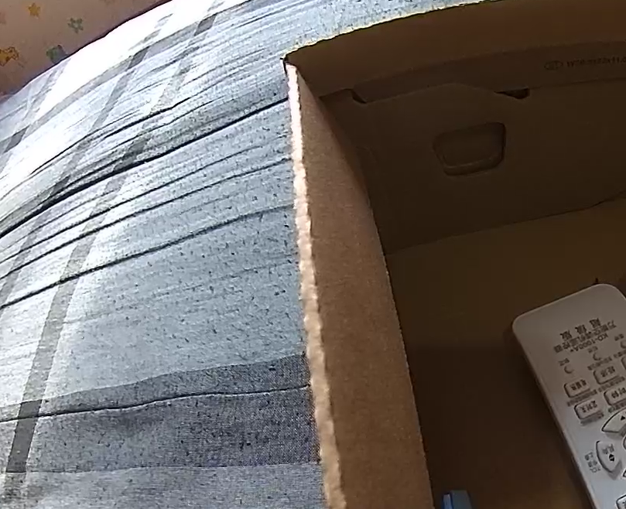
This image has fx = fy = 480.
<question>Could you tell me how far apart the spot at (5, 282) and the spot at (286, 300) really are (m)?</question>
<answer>0.352 m.</answer>
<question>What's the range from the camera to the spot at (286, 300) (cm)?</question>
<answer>24.9 cm.</answer>
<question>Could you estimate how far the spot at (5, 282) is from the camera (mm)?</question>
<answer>422 mm.</answer>
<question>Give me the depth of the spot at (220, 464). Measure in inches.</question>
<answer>8.0 in.</answer>
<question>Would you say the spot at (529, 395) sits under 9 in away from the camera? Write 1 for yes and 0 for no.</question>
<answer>1</answer>
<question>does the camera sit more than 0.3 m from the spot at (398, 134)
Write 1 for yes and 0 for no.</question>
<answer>0</answer>
